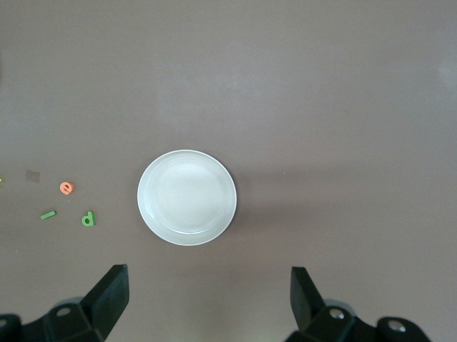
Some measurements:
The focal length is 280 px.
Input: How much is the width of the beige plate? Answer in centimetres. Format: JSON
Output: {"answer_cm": 20.0}
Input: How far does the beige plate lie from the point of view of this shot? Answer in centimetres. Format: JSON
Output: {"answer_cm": 57.1}
